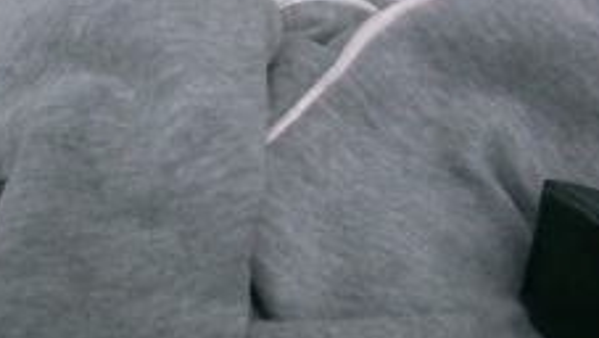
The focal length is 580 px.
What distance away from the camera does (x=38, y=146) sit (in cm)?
7.6

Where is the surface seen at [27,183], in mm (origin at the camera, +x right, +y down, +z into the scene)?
(-37, 2, 73)

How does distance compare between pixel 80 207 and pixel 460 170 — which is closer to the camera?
pixel 80 207

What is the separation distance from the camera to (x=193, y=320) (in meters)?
0.07

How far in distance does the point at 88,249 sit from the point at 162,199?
0.01m

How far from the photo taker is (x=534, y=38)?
3.93 inches

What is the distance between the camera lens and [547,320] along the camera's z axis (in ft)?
0.30

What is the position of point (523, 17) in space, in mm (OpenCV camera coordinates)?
(37, -25, 100)

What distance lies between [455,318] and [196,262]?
0.04 m

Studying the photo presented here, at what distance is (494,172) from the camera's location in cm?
9.9

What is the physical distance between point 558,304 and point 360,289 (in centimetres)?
2.9

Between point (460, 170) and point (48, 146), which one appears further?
point (460, 170)

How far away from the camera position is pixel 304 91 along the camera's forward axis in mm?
99

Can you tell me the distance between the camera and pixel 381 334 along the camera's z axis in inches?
3.27

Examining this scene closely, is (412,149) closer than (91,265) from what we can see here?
No

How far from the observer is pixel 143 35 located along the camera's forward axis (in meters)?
0.09

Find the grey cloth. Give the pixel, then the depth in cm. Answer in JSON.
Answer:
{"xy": [302, 249], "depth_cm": 8.7}
